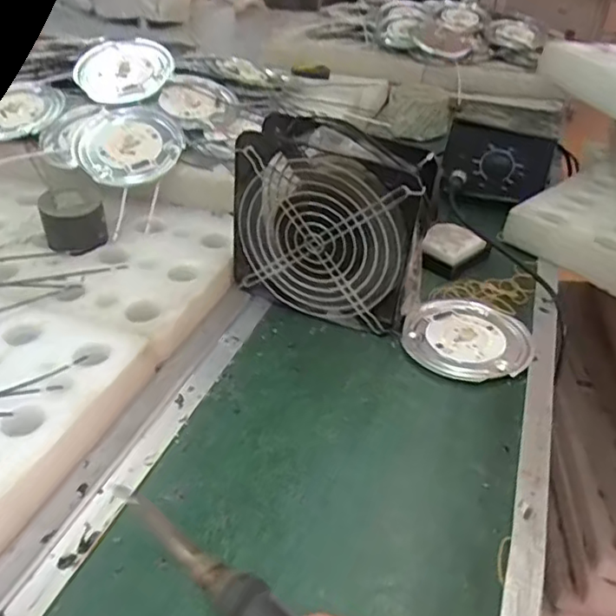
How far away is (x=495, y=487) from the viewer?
0.390 metres

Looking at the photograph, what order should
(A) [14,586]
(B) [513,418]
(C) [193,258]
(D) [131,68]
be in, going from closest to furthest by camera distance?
(A) [14,586] → (B) [513,418] → (C) [193,258] → (D) [131,68]

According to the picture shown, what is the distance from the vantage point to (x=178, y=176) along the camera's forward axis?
61.7cm

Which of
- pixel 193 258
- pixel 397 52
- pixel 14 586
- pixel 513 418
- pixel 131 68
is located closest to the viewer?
pixel 14 586

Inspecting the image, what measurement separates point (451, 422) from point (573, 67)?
1.647 ft

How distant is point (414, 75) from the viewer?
3.441ft

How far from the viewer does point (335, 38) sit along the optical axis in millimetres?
1136

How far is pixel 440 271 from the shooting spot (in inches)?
23.42

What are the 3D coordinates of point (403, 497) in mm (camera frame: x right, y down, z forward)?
(61, 120, 384)

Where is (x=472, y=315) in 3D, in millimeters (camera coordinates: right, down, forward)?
(145, 6, 536)

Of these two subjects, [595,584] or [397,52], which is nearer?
[595,584]

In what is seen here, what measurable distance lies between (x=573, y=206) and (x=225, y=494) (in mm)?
492

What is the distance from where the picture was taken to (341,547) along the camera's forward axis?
0.353 meters

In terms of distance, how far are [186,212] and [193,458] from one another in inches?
11.48

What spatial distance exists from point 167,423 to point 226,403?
0.145 feet

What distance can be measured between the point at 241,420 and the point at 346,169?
0.196 meters

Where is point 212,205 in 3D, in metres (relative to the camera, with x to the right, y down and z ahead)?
(-0.096, -0.103, 0.613)

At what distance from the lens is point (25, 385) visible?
0.395 m

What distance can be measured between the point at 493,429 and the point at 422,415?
0.050 metres

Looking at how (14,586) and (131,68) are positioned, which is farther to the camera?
(131,68)

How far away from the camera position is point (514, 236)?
0.639 meters

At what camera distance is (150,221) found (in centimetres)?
58.6

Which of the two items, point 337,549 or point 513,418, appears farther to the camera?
point 513,418
